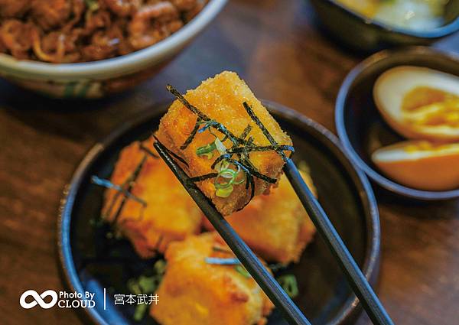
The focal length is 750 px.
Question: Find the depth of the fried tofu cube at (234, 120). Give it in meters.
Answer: About 0.266 meters

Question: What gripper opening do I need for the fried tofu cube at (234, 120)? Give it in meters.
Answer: About 0.043 meters

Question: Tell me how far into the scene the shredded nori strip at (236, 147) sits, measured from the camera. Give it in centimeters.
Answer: About 25.7 centimeters

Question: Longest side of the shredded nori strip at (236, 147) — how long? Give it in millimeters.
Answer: About 48 millimeters

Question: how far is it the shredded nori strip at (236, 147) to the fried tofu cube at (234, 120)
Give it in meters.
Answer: About 0.013 meters

